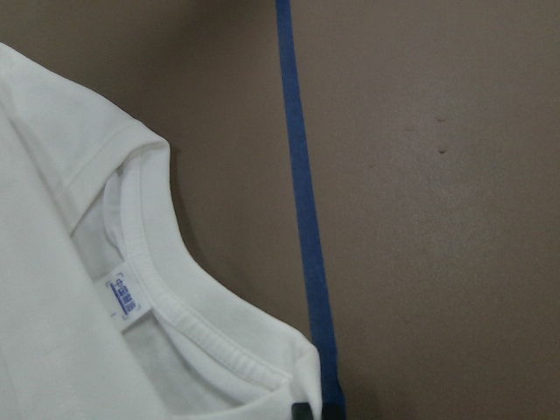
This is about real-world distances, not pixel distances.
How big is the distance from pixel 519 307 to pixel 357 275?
0.07 m

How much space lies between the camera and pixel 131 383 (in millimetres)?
175

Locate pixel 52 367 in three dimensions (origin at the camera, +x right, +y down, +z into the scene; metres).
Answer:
(-0.103, 0.072, 0.181)

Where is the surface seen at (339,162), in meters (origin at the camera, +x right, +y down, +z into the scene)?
(0.032, -0.025, 0.218)

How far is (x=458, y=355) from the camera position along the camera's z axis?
0.544 feet

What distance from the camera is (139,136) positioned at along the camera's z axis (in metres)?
0.23

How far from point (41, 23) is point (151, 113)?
0.15 m

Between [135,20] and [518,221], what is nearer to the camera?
[518,221]

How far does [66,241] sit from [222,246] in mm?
83

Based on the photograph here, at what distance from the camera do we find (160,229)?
209 millimetres

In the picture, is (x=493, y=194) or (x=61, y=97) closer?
(x=493, y=194)

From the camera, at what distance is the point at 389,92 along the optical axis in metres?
0.24

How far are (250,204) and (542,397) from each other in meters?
0.15

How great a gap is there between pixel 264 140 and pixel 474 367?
0.15 metres

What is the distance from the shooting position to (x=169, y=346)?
7.46 inches

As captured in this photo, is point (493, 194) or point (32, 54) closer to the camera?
point (493, 194)

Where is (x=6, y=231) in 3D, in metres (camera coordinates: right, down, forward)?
(-0.144, 0.012, 0.212)

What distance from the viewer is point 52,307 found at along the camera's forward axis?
0.636ft

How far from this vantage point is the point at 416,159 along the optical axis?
0.21 metres

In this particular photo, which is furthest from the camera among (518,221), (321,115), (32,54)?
(32,54)

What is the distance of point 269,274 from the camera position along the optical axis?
0.19 meters

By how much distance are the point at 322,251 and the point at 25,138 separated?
0.637 feet

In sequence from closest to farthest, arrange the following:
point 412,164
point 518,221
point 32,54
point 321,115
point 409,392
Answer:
point 409,392 → point 518,221 → point 412,164 → point 321,115 → point 32,54
